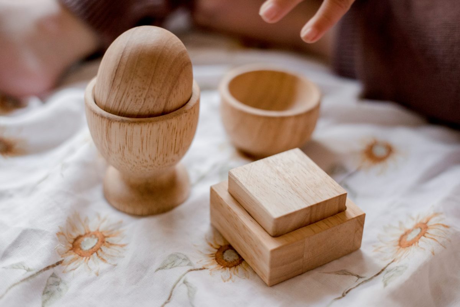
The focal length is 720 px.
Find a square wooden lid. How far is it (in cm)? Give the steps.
Pixel: (286, 191)
Opposite edges: (229, 184), (345, 200)
Apparent size = sqrt((345 - 229)**2 + (200 - 184)**2) = 117 px
Actual size ~ 6.1 cm
Distance = focal length * actual size / apparent size = 720 * 6.1 / 117 = 37.5 cm
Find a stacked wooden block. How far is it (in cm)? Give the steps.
Pixel: (285, 216)
Opposite edges: (211, 197), (361, 235)
Apparent size = sqrt((361 - 211)**2 + (235 - 197)**2) = 155 px
Actual size ~ 8.1 cm
Distance = focal length * actual size / apparent size = 720 * 8.1 / 155 = 37.6 cm
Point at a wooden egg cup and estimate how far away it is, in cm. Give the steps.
Pixel: (144, 154)
Opposite edges: (94, 78), (161, 212)
Apparent size = sqrt((161 - 94)**2 + (212 - 78)**2) = 150 px
Actual size ~ 7.9 cm
Distance = focal length * actual size / apparent size = 720 * 7.9 / 150 = 37.9 cm
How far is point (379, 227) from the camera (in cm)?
40.9
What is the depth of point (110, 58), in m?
0.37
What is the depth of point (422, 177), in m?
0.44
